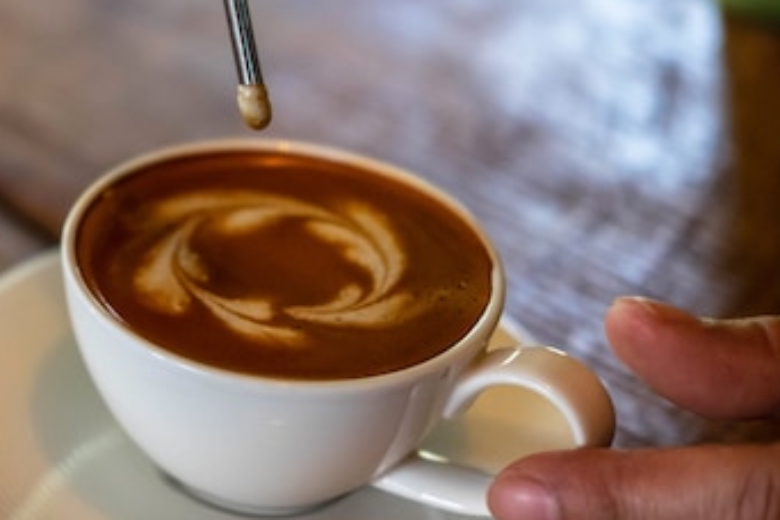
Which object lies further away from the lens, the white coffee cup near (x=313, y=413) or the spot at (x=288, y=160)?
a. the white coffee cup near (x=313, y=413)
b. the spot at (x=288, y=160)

b

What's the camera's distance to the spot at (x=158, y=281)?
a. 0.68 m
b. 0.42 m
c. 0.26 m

b

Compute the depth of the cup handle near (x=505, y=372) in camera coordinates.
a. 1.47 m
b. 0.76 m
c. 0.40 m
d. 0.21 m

c

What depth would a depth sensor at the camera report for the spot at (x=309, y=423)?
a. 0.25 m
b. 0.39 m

b

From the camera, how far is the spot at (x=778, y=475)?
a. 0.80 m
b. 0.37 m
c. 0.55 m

b

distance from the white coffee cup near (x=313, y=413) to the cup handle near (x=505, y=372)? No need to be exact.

0.04 m

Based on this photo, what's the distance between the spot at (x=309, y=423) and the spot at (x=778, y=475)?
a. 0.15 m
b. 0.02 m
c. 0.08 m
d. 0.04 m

c

